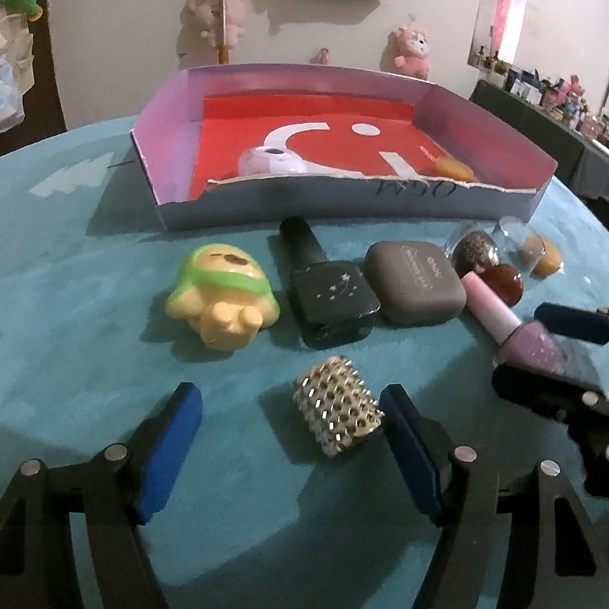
Prompt: Is the gold studded metal block at <332, 397> over 4.2 cm wide?
Response: no

Prompt: Which direction, right or left, would a robot push the gold studded metal block at <332, 397> to get it to the box at <512, 170>?
Response: right

Prompt: As seen in the frame, should the gold studded metal block at <332, 397> be carried up or down to reach the box at <512, 170>?
Response: up

